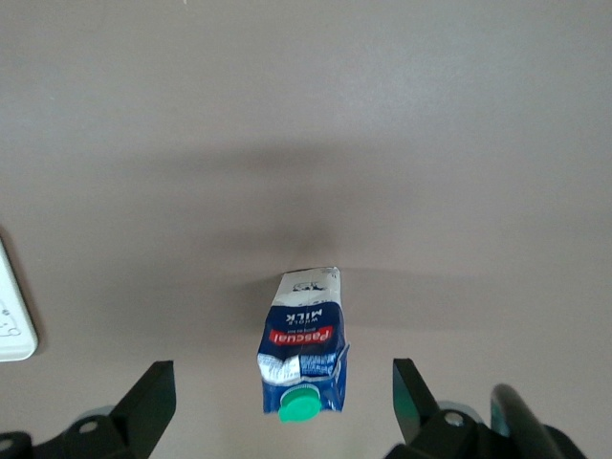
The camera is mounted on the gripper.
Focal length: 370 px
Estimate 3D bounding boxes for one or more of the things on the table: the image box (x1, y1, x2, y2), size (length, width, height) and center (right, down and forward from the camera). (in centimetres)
- blue milk carton: [257, 268, 349, 423]; [7.3, 5.7, 20.7]; [0.4, 9.8, 38.6] cm

